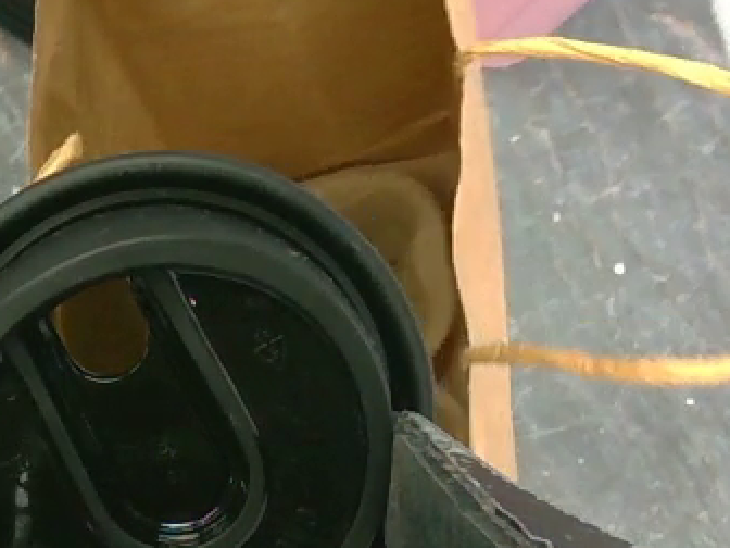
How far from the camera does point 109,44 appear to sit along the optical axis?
0.31 m

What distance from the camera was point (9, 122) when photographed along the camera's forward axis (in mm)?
523

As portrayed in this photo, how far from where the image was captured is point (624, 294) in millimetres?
671

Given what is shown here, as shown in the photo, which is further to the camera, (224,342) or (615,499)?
(615,499)

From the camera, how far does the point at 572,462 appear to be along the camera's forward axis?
2.023 feet

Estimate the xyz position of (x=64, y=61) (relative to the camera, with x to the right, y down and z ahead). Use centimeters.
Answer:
(-9.0, -6.4, 27.3)

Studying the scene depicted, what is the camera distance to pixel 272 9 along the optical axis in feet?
1.07

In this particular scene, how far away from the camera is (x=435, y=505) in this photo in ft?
0.37

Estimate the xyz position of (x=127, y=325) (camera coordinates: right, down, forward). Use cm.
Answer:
(-3.7, 0.8, 14.1)

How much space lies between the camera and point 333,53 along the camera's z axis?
0.35 metres

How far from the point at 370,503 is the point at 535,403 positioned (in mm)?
487

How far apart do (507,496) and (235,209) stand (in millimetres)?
60

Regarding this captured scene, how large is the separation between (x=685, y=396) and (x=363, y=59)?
15.90 inches

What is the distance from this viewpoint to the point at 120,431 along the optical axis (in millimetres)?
141

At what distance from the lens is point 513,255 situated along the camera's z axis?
2.120 ft

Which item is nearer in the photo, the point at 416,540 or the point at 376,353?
the point at 416,540

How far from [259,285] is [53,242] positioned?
0.03 m

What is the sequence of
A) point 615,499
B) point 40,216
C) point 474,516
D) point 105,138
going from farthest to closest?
point 615,499
point 105,138
point 40,216
point 474,516

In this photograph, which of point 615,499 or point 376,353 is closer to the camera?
point 376,353

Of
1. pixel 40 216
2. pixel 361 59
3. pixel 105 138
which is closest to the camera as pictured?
pixel 40 216

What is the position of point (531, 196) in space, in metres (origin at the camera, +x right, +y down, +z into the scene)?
(0.106, -0.050, 0.663)

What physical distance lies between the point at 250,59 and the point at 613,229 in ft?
1.30

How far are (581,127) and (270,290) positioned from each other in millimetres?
593
